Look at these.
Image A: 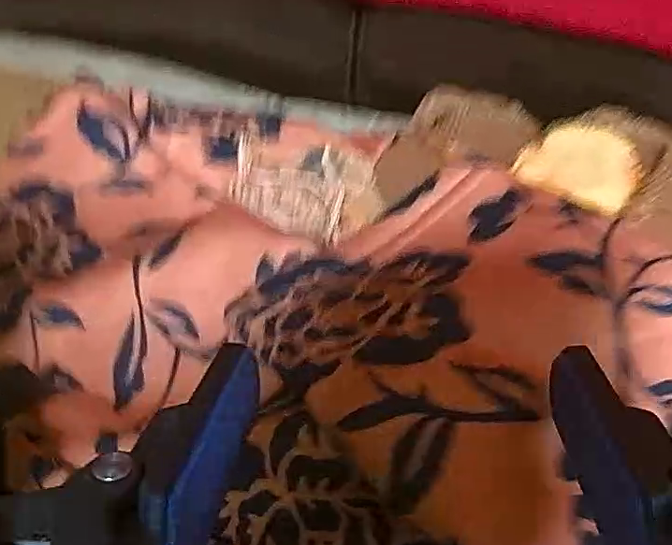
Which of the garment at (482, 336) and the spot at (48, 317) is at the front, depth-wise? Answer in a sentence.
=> The garment at (482, 336) is closest.
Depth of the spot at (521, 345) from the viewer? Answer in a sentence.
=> The spot at (521, 345) sits about 159 millimeters away.
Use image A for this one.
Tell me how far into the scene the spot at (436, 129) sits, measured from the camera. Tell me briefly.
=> Close to 260 millimeters.
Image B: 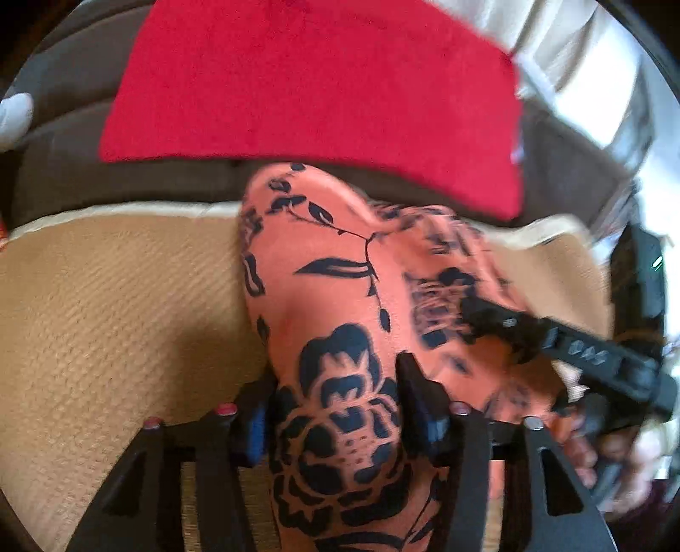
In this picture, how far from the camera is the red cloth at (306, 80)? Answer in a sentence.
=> Its depth is about 301 millimeters.
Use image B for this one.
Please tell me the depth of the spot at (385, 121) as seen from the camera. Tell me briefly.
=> Close to 364 millimeters.
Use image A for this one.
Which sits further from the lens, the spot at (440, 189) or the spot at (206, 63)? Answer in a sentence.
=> The spot at (206, 63), it's more distant.
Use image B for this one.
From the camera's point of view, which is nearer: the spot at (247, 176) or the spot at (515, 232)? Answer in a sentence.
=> Pretty sure it's the spot at (247, 176).
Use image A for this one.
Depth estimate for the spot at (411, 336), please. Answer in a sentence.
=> It's about 169 millimeters away.
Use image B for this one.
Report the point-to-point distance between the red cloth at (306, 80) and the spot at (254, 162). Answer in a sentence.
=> The distance is about 155 millimeters.
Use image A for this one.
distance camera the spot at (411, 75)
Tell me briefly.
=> Around 307 millimeters.
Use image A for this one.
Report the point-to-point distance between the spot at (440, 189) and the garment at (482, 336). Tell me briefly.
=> About 79 millimeters.
